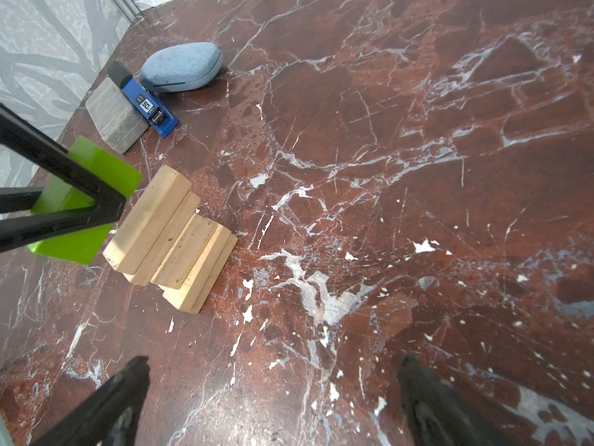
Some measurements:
Question: Tell me how far into the scene the blue-grey rounded case seen at x=180, y=67 sits, measured from the camera. In inches, please.
Answer: Approximately 13.1 inches.

Question: Depth comparison between the grey case seen at x=117, y=115 and pixel x=77, y=238: which is farther?
Answer: That's the grey case seen at x=117, y=115.

Question: Is pixel x=475, y=124 out past 6 inches from the camera?
Answer: yes

Question: closer to camera: pixel x=512, y=357 or pixel x=114, y=288?
Answer: Going with pixel x=512, y=357.

Question: Tell me the distance between the camera and pixel x=242, y=55. In inches, please.
Answer: Its depth is about 13.9 inches.

Question: From where this photo was taken, how far away is pixel x=482, y=379 (inches)?
Answer: Approximately 6.0 inches.

